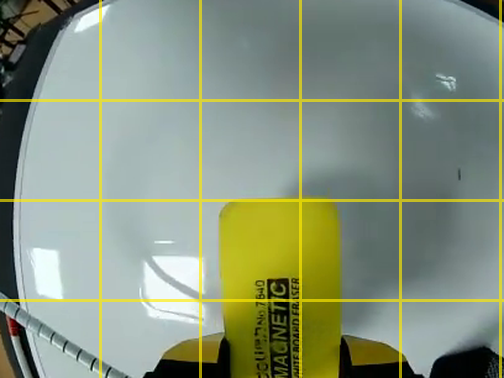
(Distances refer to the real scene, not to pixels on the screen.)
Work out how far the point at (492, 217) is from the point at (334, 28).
~21.5 cm.
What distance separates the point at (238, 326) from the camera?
~8.4 cm.
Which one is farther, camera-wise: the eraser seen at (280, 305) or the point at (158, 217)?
The point at (158, 217).
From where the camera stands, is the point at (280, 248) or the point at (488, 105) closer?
The point at (280, 248).
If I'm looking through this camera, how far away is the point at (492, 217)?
~15.1 cm.
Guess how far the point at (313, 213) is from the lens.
~9.3 cm.
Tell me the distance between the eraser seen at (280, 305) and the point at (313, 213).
~3.6 cm.
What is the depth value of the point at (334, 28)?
~19.1 cm.
